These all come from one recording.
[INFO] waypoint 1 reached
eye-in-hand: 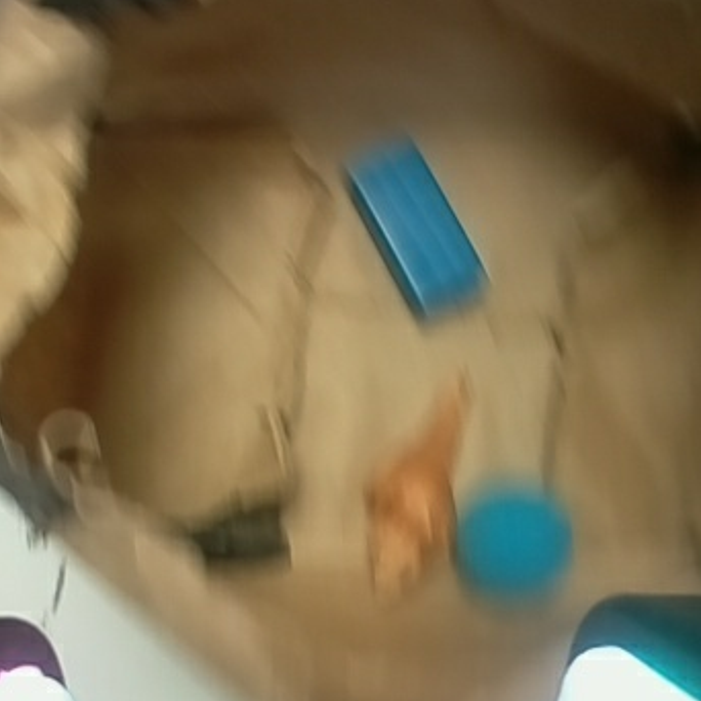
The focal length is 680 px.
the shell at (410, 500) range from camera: 23.5 cm
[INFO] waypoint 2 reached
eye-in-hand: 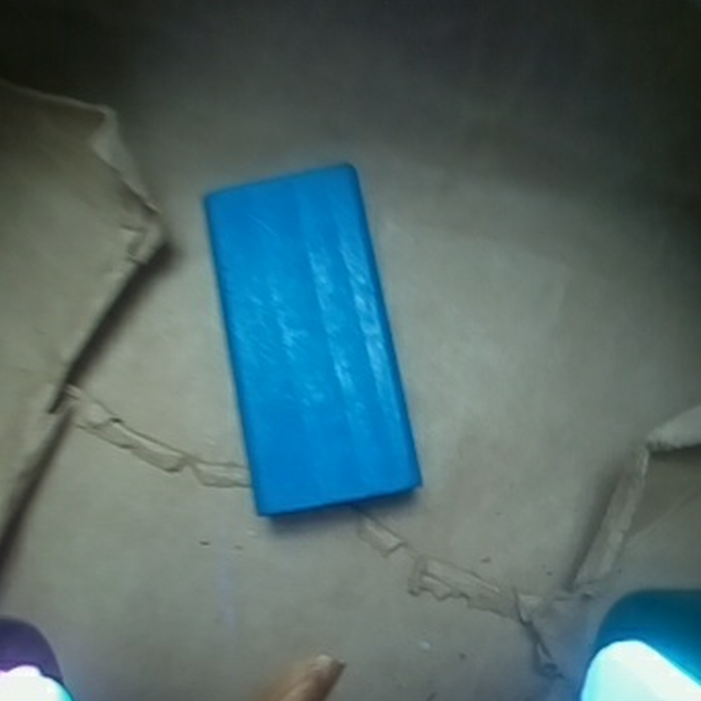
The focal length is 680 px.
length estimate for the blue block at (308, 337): 6.1 cm
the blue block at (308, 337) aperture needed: 2.9 cm
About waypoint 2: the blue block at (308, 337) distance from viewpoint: 11.9 cm
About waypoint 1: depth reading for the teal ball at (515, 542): 22.6 cm
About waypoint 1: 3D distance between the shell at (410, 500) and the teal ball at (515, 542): 3.7 cm
